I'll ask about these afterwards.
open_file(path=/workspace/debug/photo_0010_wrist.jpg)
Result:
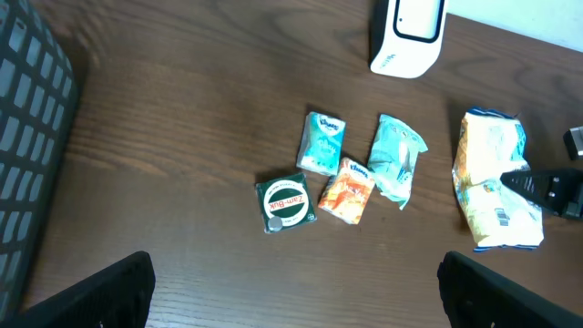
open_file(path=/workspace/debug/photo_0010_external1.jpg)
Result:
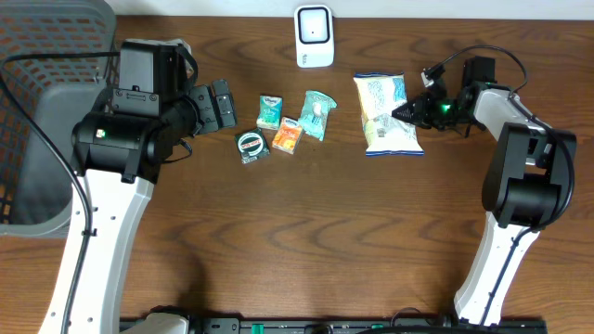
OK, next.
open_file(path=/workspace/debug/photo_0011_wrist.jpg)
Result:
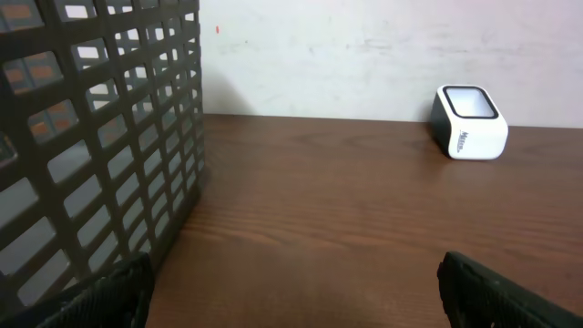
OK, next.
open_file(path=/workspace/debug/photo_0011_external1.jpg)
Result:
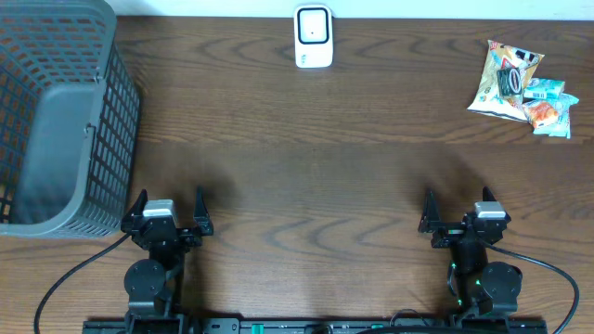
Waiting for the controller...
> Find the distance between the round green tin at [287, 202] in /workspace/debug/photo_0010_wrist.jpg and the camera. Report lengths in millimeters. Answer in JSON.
{"answer_mm": 363}
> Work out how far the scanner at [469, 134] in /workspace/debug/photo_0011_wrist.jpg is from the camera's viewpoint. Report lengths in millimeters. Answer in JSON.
{"answer_mm": 460}
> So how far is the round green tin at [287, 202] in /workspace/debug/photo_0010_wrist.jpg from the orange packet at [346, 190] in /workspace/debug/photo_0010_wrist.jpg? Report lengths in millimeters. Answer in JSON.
{"answer_mm": 77}
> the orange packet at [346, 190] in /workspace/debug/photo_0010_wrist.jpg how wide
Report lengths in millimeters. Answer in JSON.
{"answer_mm": 55}
